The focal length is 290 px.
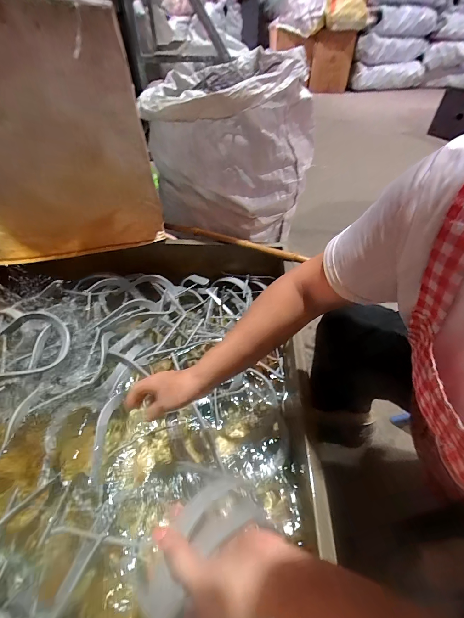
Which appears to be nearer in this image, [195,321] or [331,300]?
[331,300]

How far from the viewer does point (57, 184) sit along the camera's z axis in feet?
2.63

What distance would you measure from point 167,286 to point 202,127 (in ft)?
1.35

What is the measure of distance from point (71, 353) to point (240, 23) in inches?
102.08

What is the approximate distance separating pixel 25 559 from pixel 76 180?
2.771 feet

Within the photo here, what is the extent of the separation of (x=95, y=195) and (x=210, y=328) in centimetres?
49.3

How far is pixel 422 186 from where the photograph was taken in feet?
0.68

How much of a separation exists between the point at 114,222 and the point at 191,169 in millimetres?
267

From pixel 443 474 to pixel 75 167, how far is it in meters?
1.00

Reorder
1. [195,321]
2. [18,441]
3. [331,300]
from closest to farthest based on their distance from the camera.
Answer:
[331,300] < [18,441] < [195,321]

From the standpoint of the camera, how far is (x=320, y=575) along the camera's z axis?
221 mm

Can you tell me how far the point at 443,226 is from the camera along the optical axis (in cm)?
19.9

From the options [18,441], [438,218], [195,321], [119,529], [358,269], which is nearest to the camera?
[438,218]

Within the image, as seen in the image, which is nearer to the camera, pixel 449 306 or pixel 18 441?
pixel 449 306

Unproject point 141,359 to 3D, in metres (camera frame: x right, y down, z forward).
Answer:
(-0.208, 0.117, 0.666)

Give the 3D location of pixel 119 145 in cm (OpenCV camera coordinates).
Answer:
(-29.9, -43.3, 76.9)

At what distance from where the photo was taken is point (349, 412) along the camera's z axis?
0.64 meters

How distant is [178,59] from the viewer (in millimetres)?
1340

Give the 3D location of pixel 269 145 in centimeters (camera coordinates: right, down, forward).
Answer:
(9.1, -39.1, 69.3)

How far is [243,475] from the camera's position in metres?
0.51

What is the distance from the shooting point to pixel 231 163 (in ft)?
2.43

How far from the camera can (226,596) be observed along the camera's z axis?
0.21 m

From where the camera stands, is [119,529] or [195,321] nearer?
[119,529]
